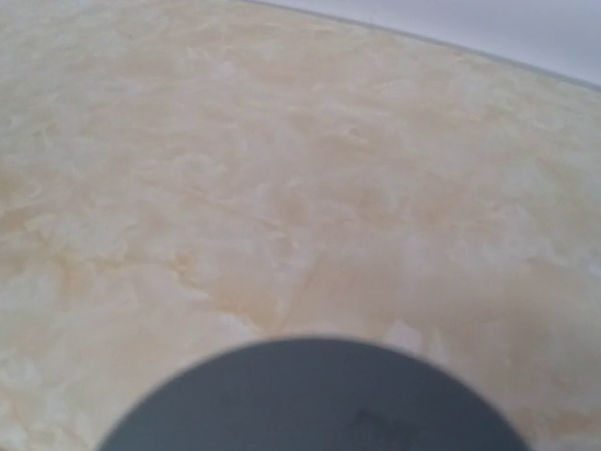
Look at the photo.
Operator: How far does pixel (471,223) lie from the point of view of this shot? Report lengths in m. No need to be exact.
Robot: 0.22 metres
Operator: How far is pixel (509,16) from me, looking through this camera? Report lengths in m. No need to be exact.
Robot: 0.33 metres
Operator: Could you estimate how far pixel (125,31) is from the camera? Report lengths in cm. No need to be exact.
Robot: 34 centimetres
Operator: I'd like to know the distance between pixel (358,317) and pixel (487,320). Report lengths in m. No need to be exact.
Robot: 0.05 metres
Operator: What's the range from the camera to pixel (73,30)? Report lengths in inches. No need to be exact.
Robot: 13 inches
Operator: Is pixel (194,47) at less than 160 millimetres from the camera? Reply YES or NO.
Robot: NO
